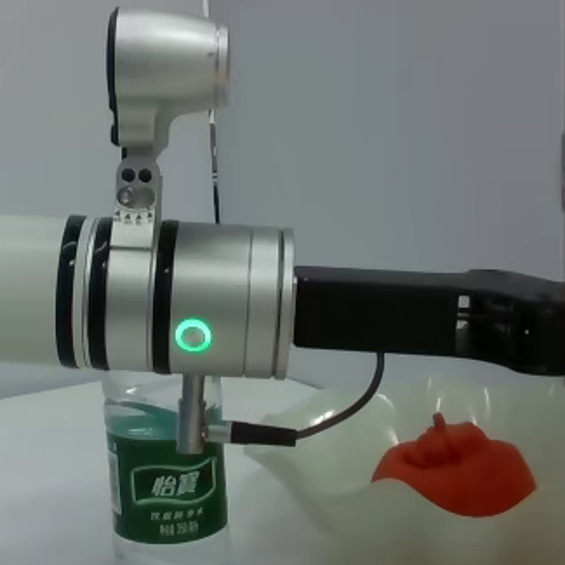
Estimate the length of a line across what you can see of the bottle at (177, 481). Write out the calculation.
Physical size ≈ 5.5 cm
Endpoints: (111, 486), (222, 479)
Size in the image = √((222 − 111)² + (486 − 479)²) = 111 px
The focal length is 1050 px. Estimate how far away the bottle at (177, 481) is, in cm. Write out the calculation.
Depth = focal length × physical size ÷ size in the image = 1050 × 5.5 ÷ 111 = 52.0 cm
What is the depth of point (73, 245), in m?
0.393
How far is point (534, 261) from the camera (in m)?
0.669
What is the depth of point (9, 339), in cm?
39.5
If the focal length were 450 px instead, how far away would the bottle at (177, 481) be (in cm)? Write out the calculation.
Depth = focal length × physical size ÷ size in the image = 450 × 5.5 ÷ 111 = 22.3 cm
